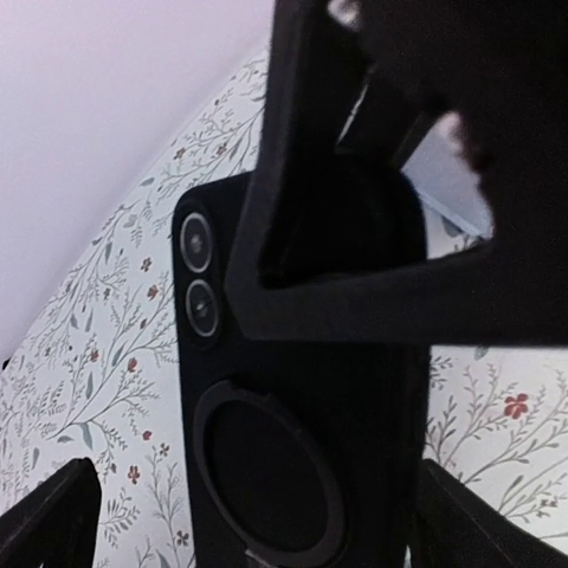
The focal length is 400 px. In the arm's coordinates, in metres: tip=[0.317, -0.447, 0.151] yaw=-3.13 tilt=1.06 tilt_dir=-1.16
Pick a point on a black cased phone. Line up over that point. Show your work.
Black cased phone: at (301, 414)
Where the gripper would land: (251, 482)
Error right in the image ~ 0.020 m
Error up in the image ~ 0.015 m
Image right, in the arm's axes = (cos(yaw), sin(yaw)) = (cos(-3.13), sin(-3.13)) = (-1.000, -0.012)
Image up, in the arm's axes = (-sin(yaw), cos(yaw)) = (0.012, -1.000)
Move = error right * image right + error up * image up = 0.020 * (-1.000, -0.012) + 0.015 * (0.012, -1.000) = (-0.020, -0.015) m
New position = tip + move = (0.317, -0.447) + (-0.020, -0.015) = (0.297, -0.462) m
Length of the move = sqrt((-0.020)**2 + (-0.015)**2) = 0.025 m
Lined up to begin with (within 0.02 m)? 0.025 >= 0.02, so no
